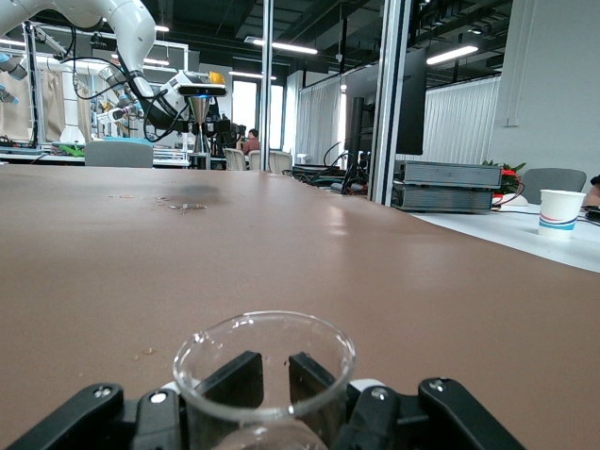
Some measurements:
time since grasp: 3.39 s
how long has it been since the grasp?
3.39 s

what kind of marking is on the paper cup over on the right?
wavy blue and red stripes

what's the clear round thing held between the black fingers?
a clear cup

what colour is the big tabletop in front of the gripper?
the tabletop is brown.

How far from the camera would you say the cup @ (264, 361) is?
Roughly 13.5 centimetres.

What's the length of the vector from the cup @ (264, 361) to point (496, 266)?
Roughly 37.7 centimetres.

